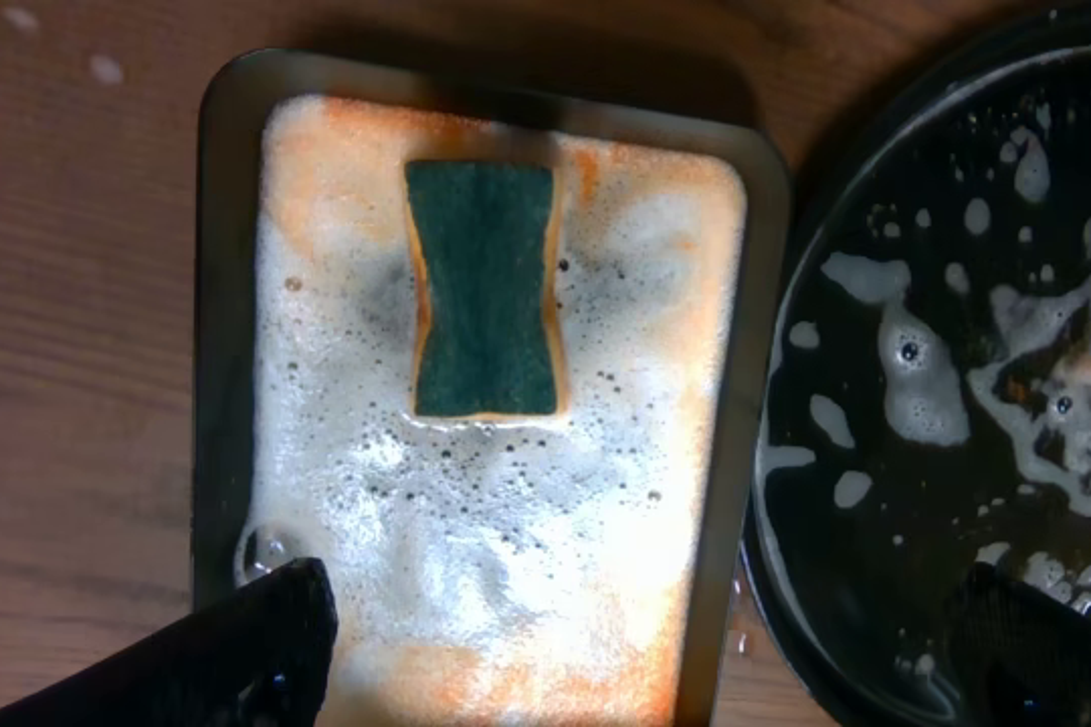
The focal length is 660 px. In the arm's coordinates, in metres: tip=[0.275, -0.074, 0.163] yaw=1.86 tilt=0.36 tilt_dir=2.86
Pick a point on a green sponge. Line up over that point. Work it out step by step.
Green sponge: pixel (477, 200)
Where the gripper would land: (558, 393)
Error right in the image ≈ -0.026 m
Error up in the image ≈ 0.067 m
Image right, in the arm's axes = (cos(yaw), sin(yaw)) = (cos(1.86), sin(1.86)) = (-0.285, 0.958)
Image up, in the arm's axes = (-sin(yaw), cos(yaw)) = (-0.958, -0.285)
Move = error right * image right + error up * image up = -0.026 * (-0.285, 0.958) + 0.067 * (-0.958, -0.285) = (-0.057, -0.044) m
Target = tip + move = (0.275, -0.074) + (-0.057, -0.044) = (0.218, -0.118) m
Distance to move = sqrt((-0.057)^2 + (-0.044)^2) = 0.072 m
Lined up before moving (within 0.02 m)? 0.072 >= 0.02, so no
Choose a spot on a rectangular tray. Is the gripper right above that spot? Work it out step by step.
Rectangular tray: pixel (269, 77)
Where the gripper would land: (558, 393)
Error right in the image ≈ -0.091 m
Error up in the image ≈ 0.105 m
Image right, in the arm's axes = (cos(yaw), sin(yaw)) = (cos(1.86), sin(1.86)) = (-0.285, 0.958)
Image up, in the arm's axes = (-sin(yaw), cos(yaw)) = (-0.958, -0.285)
Move = error right * image right + error up * image up = -0.091 * (-0.285, 0.958) + 0.105 * (-0.958, -0.285) = (-0.075, -0.117) m
Target = tip + move = (0.275, -0.074) + (-0.075, -0.117) = (0.200, -0.191) m
Distance to move = sqrt((-0.075)^2 + (-0.117)^2) = 0.139 m
Lined up (within 0.02 m)? 0.139 >= 0.02, so no
